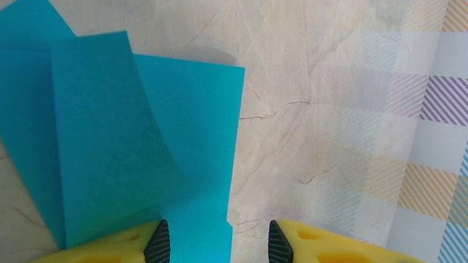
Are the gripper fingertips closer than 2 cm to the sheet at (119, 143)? No.
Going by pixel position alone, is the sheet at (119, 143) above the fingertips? Yes.
